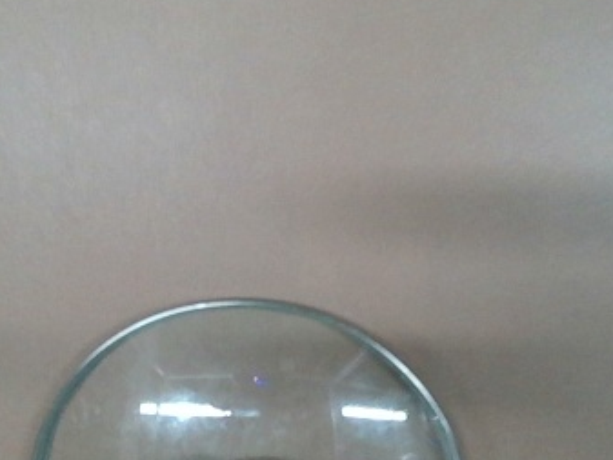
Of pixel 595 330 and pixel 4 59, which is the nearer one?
pixel 4 59

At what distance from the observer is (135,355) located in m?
0.371

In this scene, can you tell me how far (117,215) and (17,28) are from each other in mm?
108

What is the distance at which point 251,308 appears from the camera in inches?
14.61

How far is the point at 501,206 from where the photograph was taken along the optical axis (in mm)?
372

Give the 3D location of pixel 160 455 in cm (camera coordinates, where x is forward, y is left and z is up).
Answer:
(37.6, 8.0, -12.4)

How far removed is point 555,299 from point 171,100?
22.3 cm

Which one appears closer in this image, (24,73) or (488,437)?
(24,73)

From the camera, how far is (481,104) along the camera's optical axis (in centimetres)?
36.6

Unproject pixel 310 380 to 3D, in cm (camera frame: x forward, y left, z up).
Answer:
(37.5, -0.1, -8.1)

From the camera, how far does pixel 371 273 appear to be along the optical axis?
0.373m

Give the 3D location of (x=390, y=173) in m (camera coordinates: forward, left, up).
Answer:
(0.368, -0.042, 0.028)

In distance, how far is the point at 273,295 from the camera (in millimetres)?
372

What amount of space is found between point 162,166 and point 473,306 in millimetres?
178

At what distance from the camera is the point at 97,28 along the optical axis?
0.355m

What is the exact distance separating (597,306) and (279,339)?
16.5cm

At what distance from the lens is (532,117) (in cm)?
36.7

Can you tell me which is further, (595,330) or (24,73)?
(595,330)

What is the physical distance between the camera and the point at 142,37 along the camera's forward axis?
0.357 meters

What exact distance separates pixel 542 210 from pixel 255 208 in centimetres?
14.6
